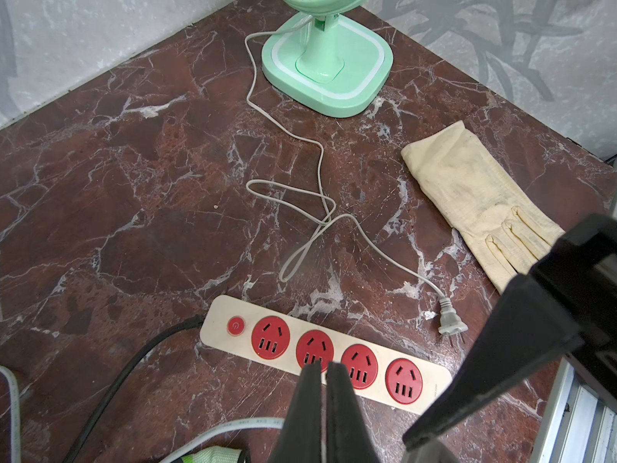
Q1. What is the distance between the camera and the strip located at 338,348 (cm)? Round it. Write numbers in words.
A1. twenty-five centimetres

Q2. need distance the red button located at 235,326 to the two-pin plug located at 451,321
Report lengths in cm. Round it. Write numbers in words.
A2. twenty-three centimetres

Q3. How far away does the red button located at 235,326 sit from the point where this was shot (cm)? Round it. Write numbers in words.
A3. twenty-six centimetres

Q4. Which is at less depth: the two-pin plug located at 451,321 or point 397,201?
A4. the two-pin plug located at 451,321

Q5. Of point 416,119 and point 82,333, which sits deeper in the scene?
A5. point 416,119

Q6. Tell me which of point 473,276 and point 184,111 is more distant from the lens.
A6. point 184,111

